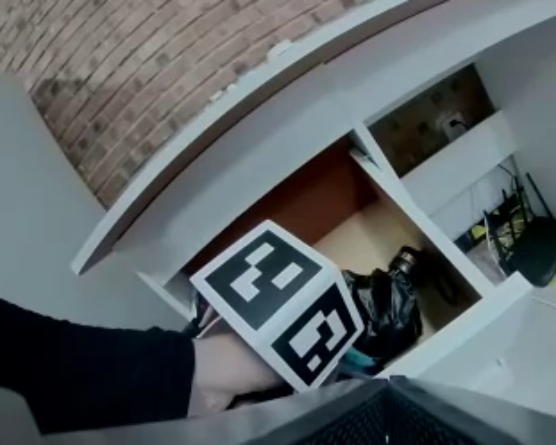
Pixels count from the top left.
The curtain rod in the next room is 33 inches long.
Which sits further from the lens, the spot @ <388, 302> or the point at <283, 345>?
spot @ <388, 302>
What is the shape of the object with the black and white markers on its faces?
A cube-like block
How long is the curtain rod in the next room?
33 inches
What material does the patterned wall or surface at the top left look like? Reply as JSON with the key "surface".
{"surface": "brick"}
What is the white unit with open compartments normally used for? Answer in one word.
Storage
